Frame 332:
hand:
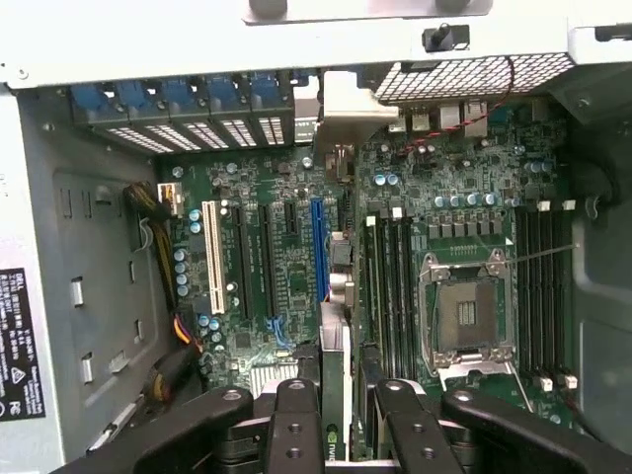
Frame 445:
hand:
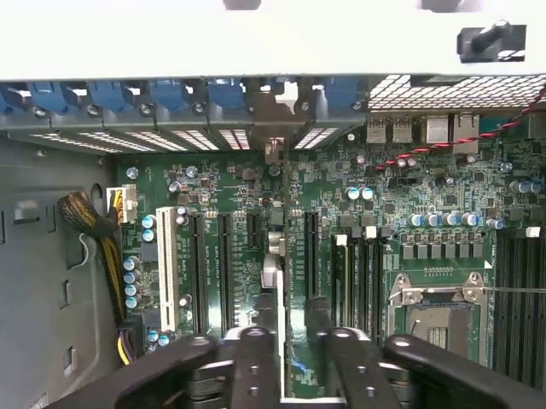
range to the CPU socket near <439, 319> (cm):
24.9
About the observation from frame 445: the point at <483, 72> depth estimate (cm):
9.3
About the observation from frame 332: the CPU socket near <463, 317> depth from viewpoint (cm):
31.7
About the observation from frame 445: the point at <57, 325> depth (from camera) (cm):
17.7
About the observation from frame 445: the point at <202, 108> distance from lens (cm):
12.9
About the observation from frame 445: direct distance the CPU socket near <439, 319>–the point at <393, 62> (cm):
22.1
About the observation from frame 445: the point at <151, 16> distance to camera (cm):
8.6
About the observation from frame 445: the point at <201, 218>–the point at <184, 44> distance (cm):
16.0
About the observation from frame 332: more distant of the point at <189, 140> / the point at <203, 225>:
point at <203, 225>
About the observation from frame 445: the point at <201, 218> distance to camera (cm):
23.7
